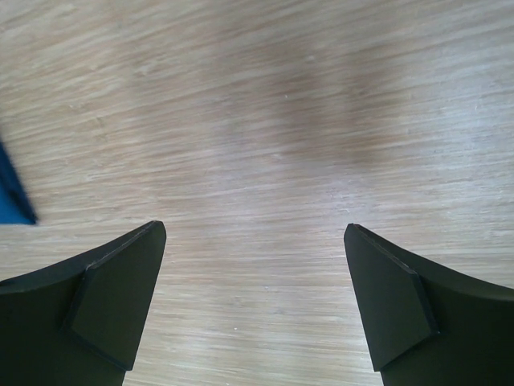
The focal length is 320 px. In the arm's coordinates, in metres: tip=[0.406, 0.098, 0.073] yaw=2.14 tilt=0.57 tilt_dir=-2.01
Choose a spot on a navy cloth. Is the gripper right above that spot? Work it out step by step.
Navy cloth: at (17, 211)
Where the gripper would land: (282, 188)
Offset right in the image ≈ -0.248 m
Offset up in the image ≈ -0.055 m
Image right, in the arm's axes = (cos(yaw), sin(yaw)) = (cos(2.14), sin(2.14)) = (-0.539, 0.842)
Image up, in the arm's axes = (-sin(yaw), cos(yaw)) = (-0.842, -0.539)
Move = offset right · image right + offset up · image up = -0.248 · (-0.539, 0.842) + (-0.055) · (-0.842, -0.539) = (0.180, -0.179) m
Goal = tip + move = (0.406, 0.098) + (0.180, -0.179) = (0.586, -0.081) m
Distance to move = √(0.180² + (-0.179)²) = 0.254 m
Lined up (within 0.02 m)? 0.254 ≥ 0.02, so no
